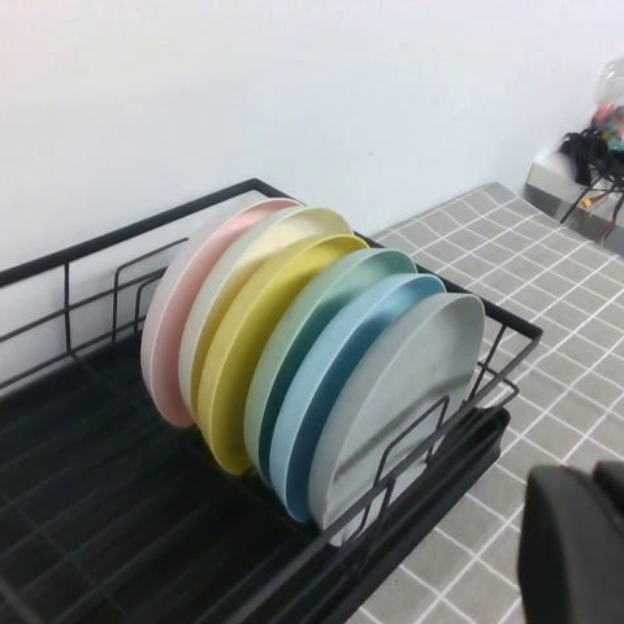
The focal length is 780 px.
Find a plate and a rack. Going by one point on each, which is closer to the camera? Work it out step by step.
Plate: pixel (365, 317), depth ≈ 45.0 cm
Rack: pixel (44, 499), depth ≈ 52.7 cm
Depths: 45.0 < 52.7
Closer: plate
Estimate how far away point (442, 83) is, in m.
0.84
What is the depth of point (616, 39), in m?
1.14
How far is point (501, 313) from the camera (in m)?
0.58
